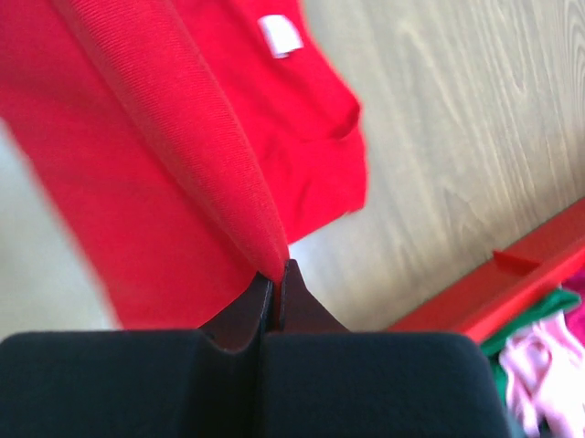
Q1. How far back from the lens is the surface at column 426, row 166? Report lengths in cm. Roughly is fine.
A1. 30

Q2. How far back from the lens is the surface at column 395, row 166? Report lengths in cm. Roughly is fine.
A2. 30

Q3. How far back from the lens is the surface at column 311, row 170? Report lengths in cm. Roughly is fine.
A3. 28

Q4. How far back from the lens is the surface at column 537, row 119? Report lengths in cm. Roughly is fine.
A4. 33

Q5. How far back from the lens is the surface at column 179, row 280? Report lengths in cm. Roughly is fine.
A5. 20

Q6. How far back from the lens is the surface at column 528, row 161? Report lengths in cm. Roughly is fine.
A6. 33

